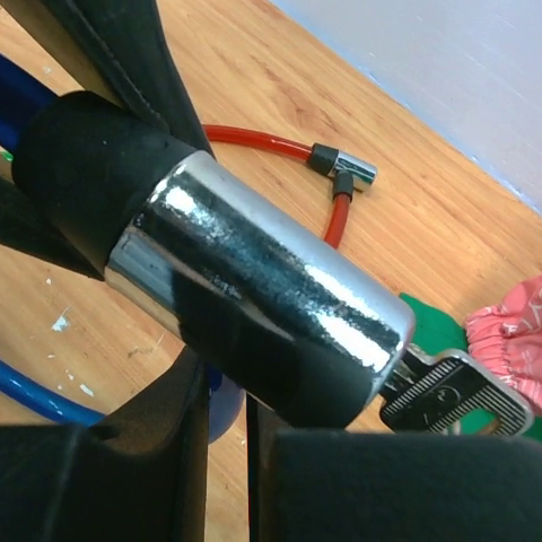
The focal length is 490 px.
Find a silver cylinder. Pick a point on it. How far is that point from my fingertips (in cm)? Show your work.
Where the fingertips would meet: pixel (231, 332), depth ~ 14.9 cm
Silver cylinder: pixel (250, 288), depth ~ 7.5 cm
Forward = object depth - fingertip depth = 7.5 - 14.9 = -7.4 cm
Right of the fingertips ~ 0.6 cm
Down from the fingertips ~ -1.6 cm
Distance = sqrt(forward**2 + right**2 + down**2) = sqrt((-7.4)**2 + 0.6**2 + (-1.6)**2) = 7.6 cm
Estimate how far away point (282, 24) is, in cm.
59.3
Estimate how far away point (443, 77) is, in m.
0.54
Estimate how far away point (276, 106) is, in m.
0.48
